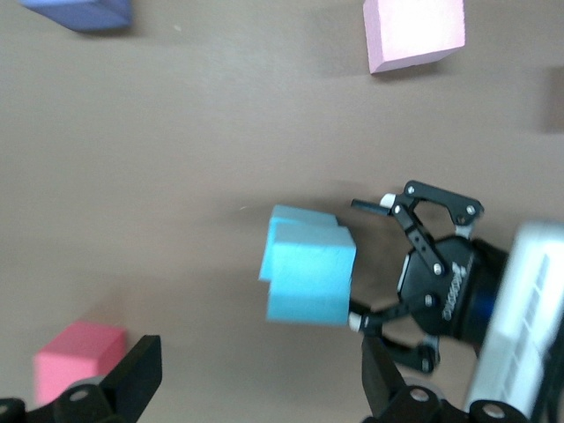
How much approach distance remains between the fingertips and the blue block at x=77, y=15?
roughly 137 mm
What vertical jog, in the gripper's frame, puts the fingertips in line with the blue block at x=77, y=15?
217 mm up
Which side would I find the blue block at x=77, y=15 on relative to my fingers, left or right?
left
